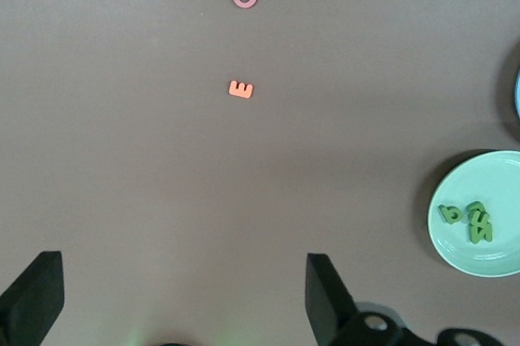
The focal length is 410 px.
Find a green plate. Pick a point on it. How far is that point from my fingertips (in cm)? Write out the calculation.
Where the fingertips would meet: at (184, 276), depth ≈ 16.4 cm
Green plate: at (508, 180), depth ≈ 60.8 cm
Ahead = object depth - fingertip depth = 60.8 - 16.4 = 44.4 cm
Right of the fingertips ≈ 45.4 cm
Down from the fingertips ≈ 2.7 cm
Distance = √(ahead² + right² + down²) = √(44.4² + 45.4² + 2.7²) = 63.6 cm
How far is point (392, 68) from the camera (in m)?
0.590
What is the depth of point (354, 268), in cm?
65.7
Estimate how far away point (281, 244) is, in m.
0.655
